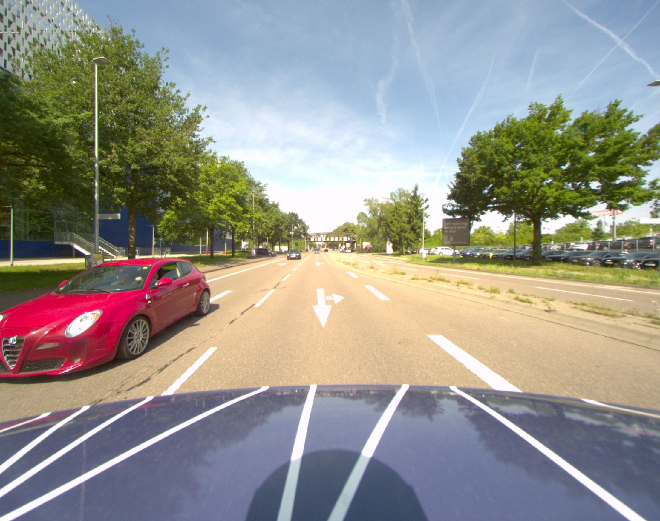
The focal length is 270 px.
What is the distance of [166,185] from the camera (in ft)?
58.4

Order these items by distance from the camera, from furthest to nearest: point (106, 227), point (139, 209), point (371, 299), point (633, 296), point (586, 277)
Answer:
point (106, 227) → point (139, 209) → point (586, 277) → point (633, 296) → point (371, 299)

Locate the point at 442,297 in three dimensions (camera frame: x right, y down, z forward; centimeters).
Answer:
(350, 116, 882)

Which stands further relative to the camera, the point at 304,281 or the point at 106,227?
the point at 106,227

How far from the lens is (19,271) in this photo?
51.8ft

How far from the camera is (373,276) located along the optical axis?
14517 mm

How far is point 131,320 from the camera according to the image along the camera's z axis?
12.5 feet

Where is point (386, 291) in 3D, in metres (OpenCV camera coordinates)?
(2.02, 1.11, 10.18)

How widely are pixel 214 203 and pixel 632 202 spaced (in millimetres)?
38105

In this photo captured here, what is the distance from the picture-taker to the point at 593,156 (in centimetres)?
1939

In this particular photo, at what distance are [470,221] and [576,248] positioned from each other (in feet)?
89.3

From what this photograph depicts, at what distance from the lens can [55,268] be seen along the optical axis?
1844cm

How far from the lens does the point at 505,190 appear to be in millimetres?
20457

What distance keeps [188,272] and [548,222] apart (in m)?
29.4

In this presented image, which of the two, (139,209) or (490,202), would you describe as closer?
(139,209)

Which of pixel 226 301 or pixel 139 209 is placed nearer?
pixel 226 301

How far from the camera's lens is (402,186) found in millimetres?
64930

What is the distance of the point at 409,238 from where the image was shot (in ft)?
168

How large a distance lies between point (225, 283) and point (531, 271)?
1980 cm

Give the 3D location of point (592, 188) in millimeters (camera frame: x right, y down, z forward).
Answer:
(21759, -6019, 23845)

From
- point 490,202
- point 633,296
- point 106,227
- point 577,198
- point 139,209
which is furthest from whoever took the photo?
point 106,227

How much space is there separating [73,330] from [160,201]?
19.2 metres

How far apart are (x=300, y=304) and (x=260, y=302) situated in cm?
139
